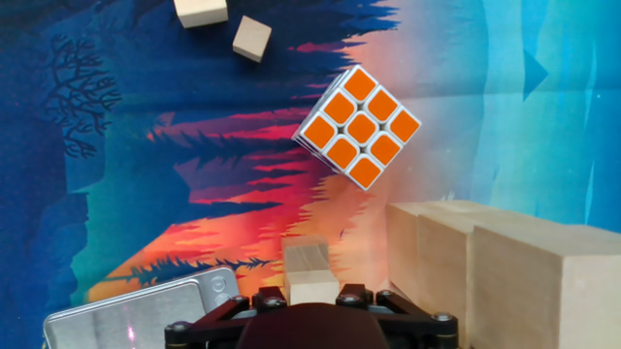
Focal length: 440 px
Which way must the orange-faced puzzle cube at (359, 127) move to reach the small pale wooden block at (250, 40), left or right?

left

Quick check: is the small pale wooden block at (250, 40) narrow enough for fingers that open to 0.3 inches?

no

Considering only the image's vertical axis, to reach the orange-faced puzzle cube at (359, 127), which way does the small pale wooden block at (250, 40) need to move?

down

Using the small pale wooden block at (250, 40) as the origin, is the small tan block at (311, 286) up or down along the image's vertical axis?

down

